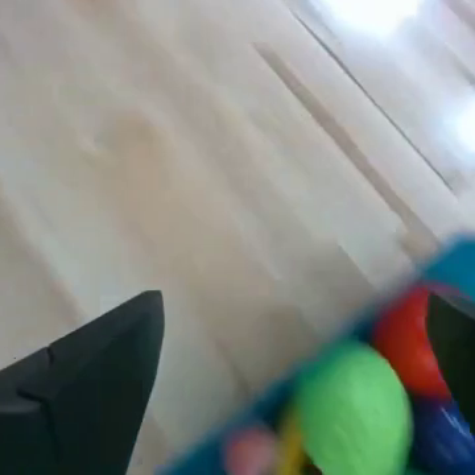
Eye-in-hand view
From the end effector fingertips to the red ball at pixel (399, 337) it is 0.106 metres.
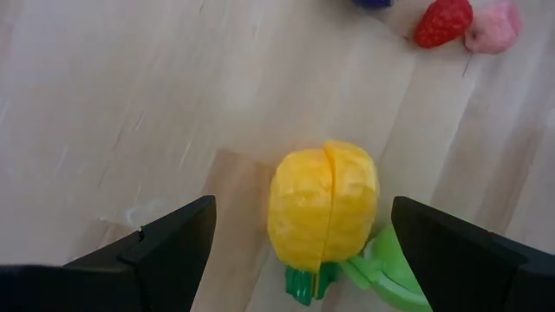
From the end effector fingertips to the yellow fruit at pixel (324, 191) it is 0.016 metres.
